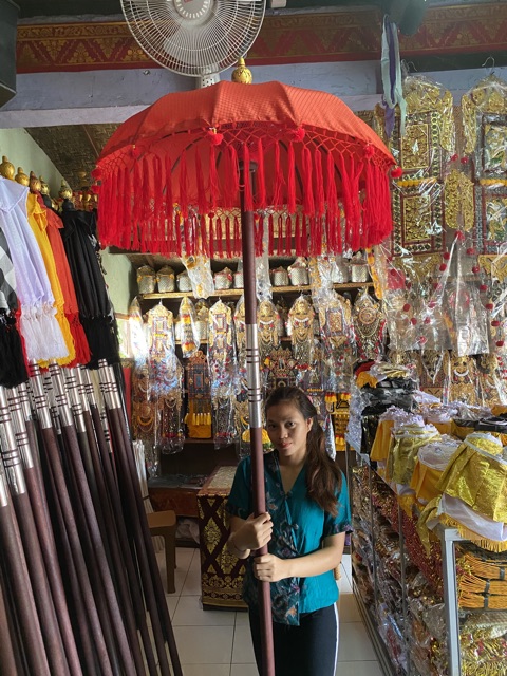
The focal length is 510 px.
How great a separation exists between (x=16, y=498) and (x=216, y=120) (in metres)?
1.20

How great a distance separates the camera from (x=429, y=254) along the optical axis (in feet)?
8.27

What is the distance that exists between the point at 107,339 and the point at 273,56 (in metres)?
1.47

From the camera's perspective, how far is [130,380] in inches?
176

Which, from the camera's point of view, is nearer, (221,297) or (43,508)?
(43,508)

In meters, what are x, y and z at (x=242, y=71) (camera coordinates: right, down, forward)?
(-0.03, -0.68, 1.29)

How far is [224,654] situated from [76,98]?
2.81 metres

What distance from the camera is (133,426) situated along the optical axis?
4469 mm

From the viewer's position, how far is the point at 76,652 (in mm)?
1550

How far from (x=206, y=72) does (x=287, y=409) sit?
1.38 metres

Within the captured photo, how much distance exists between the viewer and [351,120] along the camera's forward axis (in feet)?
3.81

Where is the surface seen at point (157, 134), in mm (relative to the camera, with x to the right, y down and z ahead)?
(-208, -442, 1104)

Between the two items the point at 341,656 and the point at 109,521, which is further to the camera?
the point at 341,656

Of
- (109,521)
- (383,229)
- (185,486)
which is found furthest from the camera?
(185,486)

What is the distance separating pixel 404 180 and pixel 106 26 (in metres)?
1.54

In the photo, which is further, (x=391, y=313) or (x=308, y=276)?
(x=308, y=276)

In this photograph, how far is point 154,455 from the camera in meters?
4.53

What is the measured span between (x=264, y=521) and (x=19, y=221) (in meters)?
1.33

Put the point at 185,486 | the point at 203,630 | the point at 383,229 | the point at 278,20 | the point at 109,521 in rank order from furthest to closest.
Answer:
the point at 185,486
the point at 203,630
the point at 278,20
the point at 109,521
the point at 383,229

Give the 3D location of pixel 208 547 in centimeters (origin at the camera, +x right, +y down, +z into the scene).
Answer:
(-28, 129, 313)

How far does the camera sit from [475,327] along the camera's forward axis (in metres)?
2.64

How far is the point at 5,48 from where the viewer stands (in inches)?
79.3

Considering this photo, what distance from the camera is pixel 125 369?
4320 millimetres
